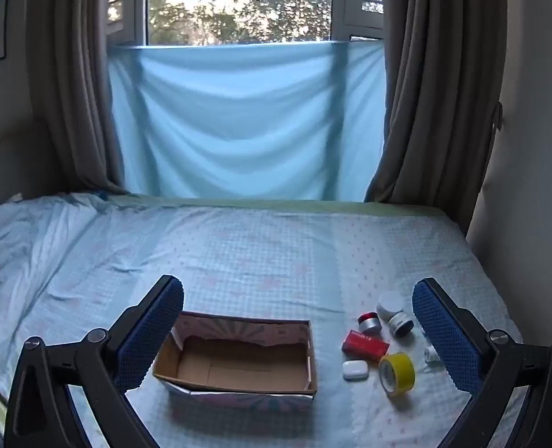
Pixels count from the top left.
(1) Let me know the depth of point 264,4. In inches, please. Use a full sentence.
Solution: Looking through the camera, point 264,4 is about 33.1 inches away.
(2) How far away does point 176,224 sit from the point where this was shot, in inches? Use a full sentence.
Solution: Relative to the camera, point 176,224 sits at a depth of 37.8 inches.
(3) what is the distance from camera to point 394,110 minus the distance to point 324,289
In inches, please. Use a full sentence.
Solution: The offset in depth of point 394,110 relative to point 324,289 is 4.7 inches.
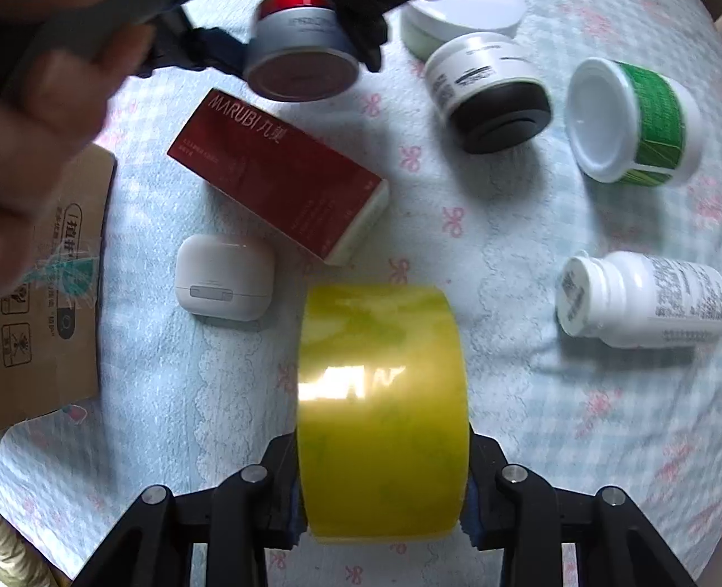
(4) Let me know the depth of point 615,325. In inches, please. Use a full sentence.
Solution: Looking through the camera, point 615,325 is about 4.4 inches away.
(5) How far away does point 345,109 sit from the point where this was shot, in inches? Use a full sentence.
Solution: Relative to the camera, point 345,109 sits at a depth of 6.2 inches.
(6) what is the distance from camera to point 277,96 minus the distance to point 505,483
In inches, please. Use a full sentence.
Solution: The offset in depth of point 277,96 relative to point 505,483 is 2.3 inches.
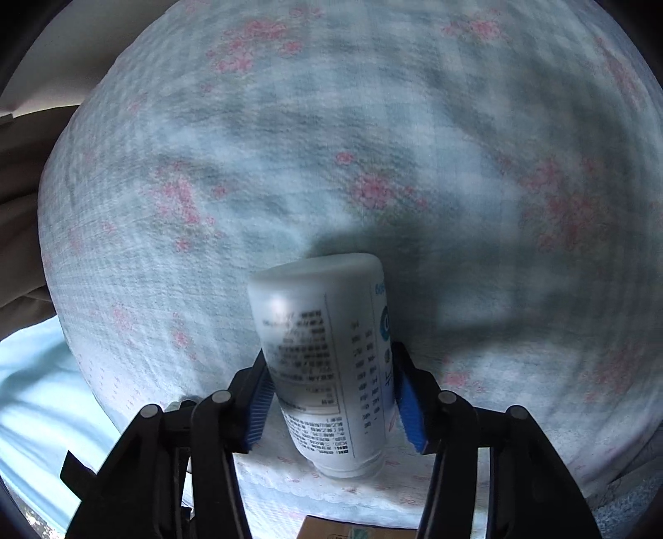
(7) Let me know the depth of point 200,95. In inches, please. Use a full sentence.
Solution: Looking through the camera, point 200,95 is about 3.9 inches away.
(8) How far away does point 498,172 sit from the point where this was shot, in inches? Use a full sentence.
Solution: Relative to the camera, point 498,172 sits at a depth of 3.3 inches.
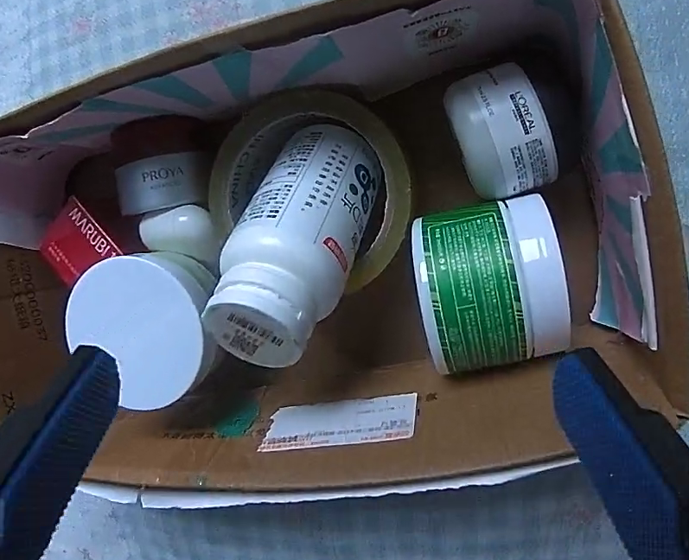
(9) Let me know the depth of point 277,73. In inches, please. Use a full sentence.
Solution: Looking through the camera, point 277,73 is about 7.8 inches away.
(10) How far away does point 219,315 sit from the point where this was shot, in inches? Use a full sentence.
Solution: Relative to the camera, point 219,315 sits at a depth of 7.2 inches.
